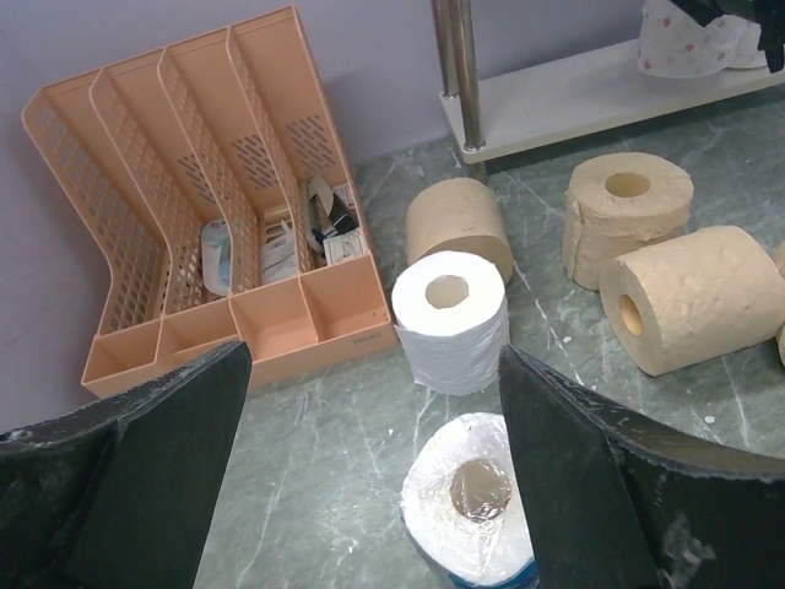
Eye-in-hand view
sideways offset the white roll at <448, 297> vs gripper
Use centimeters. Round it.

Right by 5 cm.

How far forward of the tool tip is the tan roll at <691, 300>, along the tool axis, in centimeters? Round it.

Around 17 cm.

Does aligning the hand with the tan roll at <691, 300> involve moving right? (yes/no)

Yes.

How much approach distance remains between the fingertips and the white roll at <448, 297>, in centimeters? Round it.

Around 22 cm.

